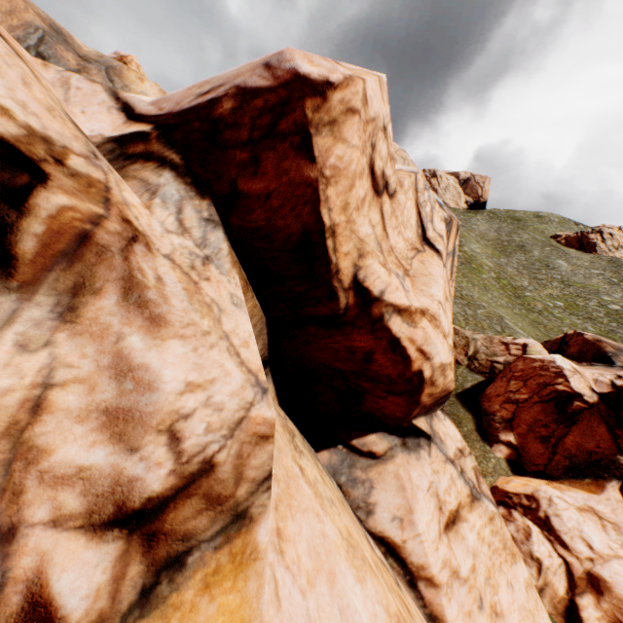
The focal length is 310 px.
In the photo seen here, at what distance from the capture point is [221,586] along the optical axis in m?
3.56

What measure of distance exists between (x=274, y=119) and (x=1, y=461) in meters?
5.69

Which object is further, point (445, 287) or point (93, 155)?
point (445, 287)

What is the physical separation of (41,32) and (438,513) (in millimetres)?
20125

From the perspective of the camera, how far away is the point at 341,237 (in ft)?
21.1

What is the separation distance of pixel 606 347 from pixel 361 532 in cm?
2603

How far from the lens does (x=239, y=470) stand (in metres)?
4.08

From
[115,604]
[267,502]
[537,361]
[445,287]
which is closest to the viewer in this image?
[115,604]

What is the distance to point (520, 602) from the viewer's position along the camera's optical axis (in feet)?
26.2

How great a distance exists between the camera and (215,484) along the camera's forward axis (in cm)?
391

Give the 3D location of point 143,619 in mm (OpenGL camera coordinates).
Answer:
(-1733, -3180, -3215)

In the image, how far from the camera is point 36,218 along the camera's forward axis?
3201mm

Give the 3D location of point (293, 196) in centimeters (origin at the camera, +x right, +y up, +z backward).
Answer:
(-33, 212, -573)

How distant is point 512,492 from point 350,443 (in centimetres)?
914

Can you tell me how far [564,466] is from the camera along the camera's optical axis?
13844 mm

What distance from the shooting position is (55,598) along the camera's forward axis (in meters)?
3.00

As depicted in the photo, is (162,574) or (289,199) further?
(289,199)

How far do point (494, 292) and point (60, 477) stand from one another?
144 feet

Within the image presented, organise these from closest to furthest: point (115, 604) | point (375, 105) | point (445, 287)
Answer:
point (115, 604)
point (375, 105)
point (445, 287)

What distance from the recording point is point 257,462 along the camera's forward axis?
4.21 metres

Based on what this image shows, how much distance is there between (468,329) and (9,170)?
2948 centimetres

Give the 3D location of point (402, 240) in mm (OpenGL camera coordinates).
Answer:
(2595, 2013, -8883)

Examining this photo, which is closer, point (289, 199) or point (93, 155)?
point (93, 155)
